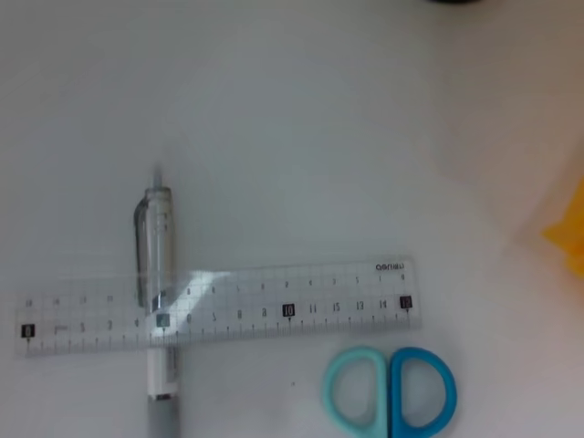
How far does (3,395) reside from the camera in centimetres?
22.0

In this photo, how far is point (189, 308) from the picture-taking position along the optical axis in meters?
0.226

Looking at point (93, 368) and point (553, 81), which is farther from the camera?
point (553, 81)

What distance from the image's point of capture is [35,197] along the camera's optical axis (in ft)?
0.779

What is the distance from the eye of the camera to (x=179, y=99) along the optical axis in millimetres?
250

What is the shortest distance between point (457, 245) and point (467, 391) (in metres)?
0.061

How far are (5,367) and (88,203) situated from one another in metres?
0.072

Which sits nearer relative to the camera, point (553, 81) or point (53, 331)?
point (53, 331)

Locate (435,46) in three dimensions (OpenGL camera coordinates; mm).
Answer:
(64, 81, -259)

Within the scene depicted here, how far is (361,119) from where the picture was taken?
0.822 ft

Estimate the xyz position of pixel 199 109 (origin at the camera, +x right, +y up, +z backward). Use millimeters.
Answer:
(-45, 50, -249)

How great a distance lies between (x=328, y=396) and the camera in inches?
8.76

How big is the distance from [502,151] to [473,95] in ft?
0.095

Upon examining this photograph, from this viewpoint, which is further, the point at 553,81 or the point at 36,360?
the point at 553,81

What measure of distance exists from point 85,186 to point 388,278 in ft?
0.446

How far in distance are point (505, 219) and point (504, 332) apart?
0.160 ft

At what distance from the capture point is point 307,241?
9.38 inches

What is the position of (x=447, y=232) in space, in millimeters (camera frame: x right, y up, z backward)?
(65, -5, -241)

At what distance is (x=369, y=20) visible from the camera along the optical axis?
26.1cm

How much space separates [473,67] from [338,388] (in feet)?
0.513

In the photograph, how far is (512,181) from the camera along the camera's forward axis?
0.247 metres
